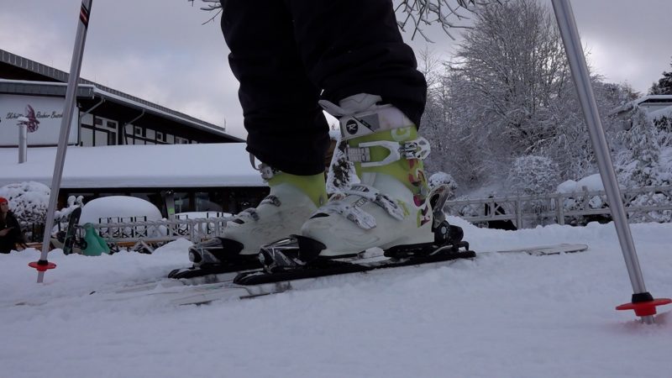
> The ski boot near (375, 196) — depth? [m]
1.29 m
